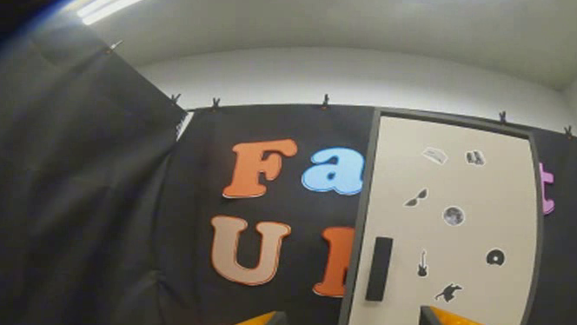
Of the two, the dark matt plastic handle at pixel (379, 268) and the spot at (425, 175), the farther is the spot at (425, 175).
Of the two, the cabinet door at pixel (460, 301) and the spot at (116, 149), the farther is the spot at (116, 149).
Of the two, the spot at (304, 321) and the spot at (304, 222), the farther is the spot at (304, 222).
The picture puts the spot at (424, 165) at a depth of 54.6 cm.
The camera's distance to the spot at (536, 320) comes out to 58.7 cm.
